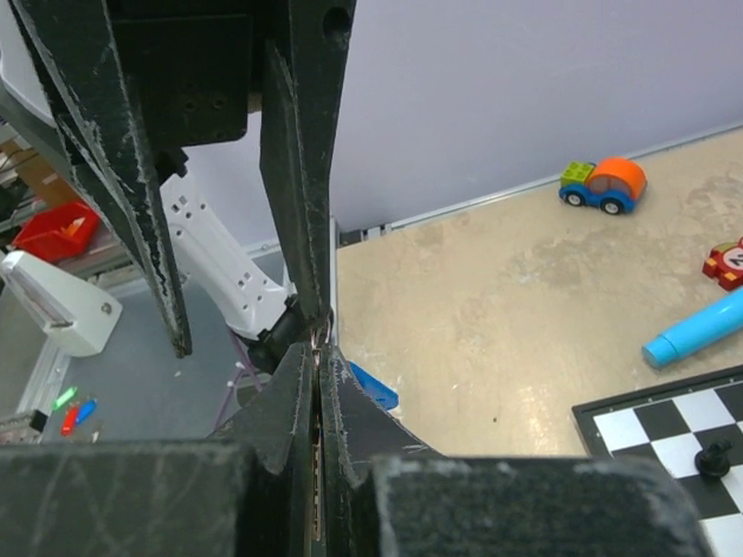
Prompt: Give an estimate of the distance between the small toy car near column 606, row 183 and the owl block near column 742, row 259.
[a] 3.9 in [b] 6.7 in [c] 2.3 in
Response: b

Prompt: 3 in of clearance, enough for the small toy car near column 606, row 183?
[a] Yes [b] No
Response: a

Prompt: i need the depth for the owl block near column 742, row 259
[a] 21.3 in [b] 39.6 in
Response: a

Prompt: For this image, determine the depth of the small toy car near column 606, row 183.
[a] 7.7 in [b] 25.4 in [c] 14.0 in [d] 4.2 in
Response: b

